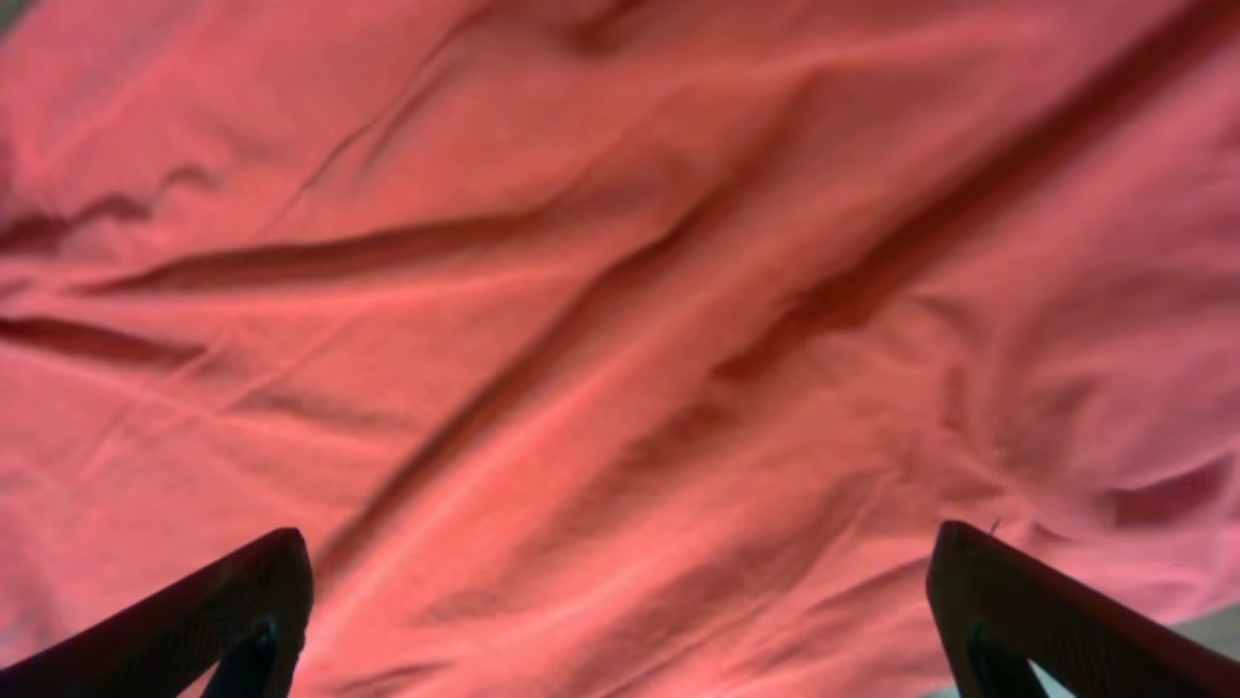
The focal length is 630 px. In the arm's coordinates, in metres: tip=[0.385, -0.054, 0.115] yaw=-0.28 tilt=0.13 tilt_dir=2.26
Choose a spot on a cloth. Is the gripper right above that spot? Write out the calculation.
Cloth: pixel (605, 301)
Spot straight below the gripper: (656, 318)
Gap right in the image ≈ -0.017 m
Gap up in the image ≈ 0.005 m
Image right, in the arm's axes = (cos(yaw), sin(yaw)) = (cos(-0.28), sin(-0.28)) = (0.961, -0.276)
Image up, in the arm's axes = (-sin(yaw), cos(yaw)) = (0.276, 0.961)
Move = gap right × image right + gap up × image up = -0.017 × (0.961, -0.276) + 0.005 × (0.276, 0.961) = (-0.015, 0.009) m
Goal = tip + move = (0.385, -0.054) + (-0.015, 0.009) = (0.370, -0.045) m
Distance to move = √((-0.015)² + 0.009²) = 0.017 m
Lined up (within 0.02 m)? 0.017 < 0.02, so yes
